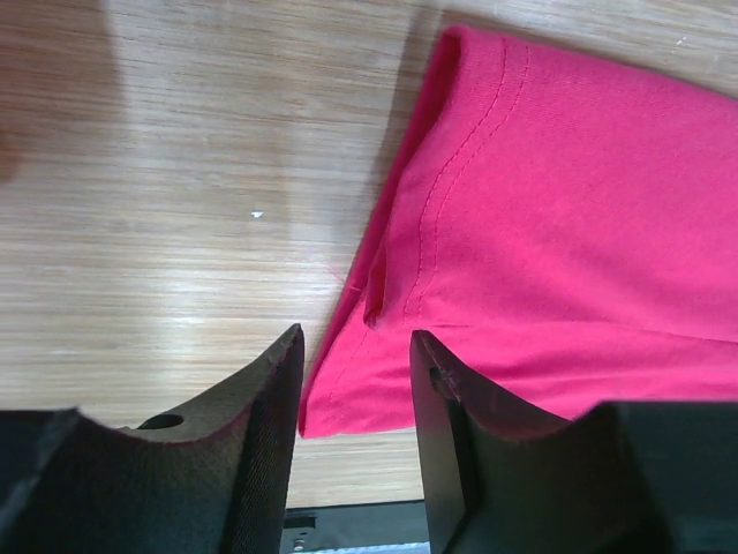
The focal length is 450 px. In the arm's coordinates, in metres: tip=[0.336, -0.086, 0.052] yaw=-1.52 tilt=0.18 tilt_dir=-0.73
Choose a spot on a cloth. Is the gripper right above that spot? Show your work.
Cloth: pixel (551, 230)
Spot straight below the gripper: (347, 256)
Offset right in the image ≈ 0.081 m
Offset up in the image ≈ 0.009 m
Image right, in the arm's axes = (cos(yaw), sin(yaw)) = (cos(-1.52), sin(-1.52)) = (0.051, -0.999)
Image up, in the arm's axes = (-sin(yaw), cos(yaw)) = (0.999, 0.051)
Move = offset right × image right + offset up × image up = 0.081 × (0.051, -0.999) + 0.009 × (0.999, 0.051) = (0.013, -0.080) m
New position = tip + move = (0.336, -0.086) + (0.013, -0.080) = (0.349, -0.166) m
Length of the move = √(0.013² + (-0.080)²) = 0.081 m
Lined up (within 0.02 m)? 0.081 ≥ 0.02, so no
